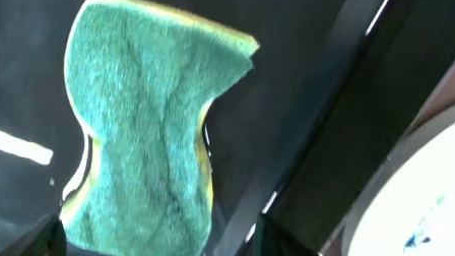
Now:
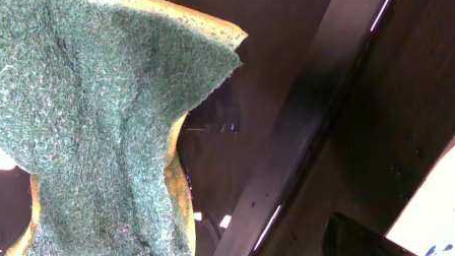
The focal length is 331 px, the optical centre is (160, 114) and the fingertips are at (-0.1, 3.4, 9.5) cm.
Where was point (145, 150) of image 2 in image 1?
[182, 124]
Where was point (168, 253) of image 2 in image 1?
[191, 205]
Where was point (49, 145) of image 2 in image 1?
[116, 116]
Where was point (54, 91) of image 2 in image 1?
[123, 79]
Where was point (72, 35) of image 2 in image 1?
[138, 42]
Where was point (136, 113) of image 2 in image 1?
[177, 97]
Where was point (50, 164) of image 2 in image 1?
[115, 129]
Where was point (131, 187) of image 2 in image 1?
[168, 154]
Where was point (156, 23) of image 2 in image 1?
[196, 36]
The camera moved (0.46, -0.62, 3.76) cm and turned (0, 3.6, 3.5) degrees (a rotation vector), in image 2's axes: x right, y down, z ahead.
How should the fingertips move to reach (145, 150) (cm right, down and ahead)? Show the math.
Match in image 1: (182, 124)
Lens distortion: small
Corrected for the turn = (182, 124) rotated by (0, -3.6, -3.5) degrees = (162, 123)
Shift in y = 123 − 150 = -27 px
Pixels from centre = 123 − 114 = 9 px
Depth = (focal length × move down − pixels from centre × move ahead) / shift = (331 × (-0.62) − 9 × 3.76) / (-27) = (-205.22 − 33.84) / (-27) = -239.06 / (-27) = 8.9 cm
Right of the camera = (x − centre x) × depth / focal length = (145 − 160) × 8.9 / 331 = -0.4 cm
Down from the camera = (y − centre y) × depth / focal length = (150 − 114) × 8.9 / 331 = 1.0 cm
Offset = (right, down, depth) − fingertips = (-0.4, 1.0, 8.9) − (-0.1, 3.4, 9.5) = (-0.3, -2.4, -0.6) cm
Is that point where the fingertips would close? no
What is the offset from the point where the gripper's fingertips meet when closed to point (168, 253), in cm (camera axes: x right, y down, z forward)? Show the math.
Match in image 1: (191, 205)
Lens distortion: small
Corrected for the turn = (191, 205) rotated by (0, -3.6, -3.5) degrees = (176, 203)
Shift in y = 203 − 253 = -50 px
Pixels from centre = 203 − 114 = 89 px
Depth = (focal length × move down − pixels from centre × move ahead) / shift = (331 × (-0.62) − 89 × 3.76) / (-50) = (-205.22 − 334.64) / (-50) = -539.86 / (-50) = 10.8 cm
Right of the camera = (x − centre x) × depth / focal length = (168 − 160) × 10.8 / 331 = 0.3 cm
Down from the camera = (y − centre y) × depth / focal length = (253 − 114) × 10.8 / 331 = 4.5 cm
Offset = (right, down, depth) − fingertips = (0.3, 4.5, 10.8) − (-0.1, 3.4, 9.5) = (0.4, 1.1, 1.3) cm
Is that point where the fingertips would close? maybe
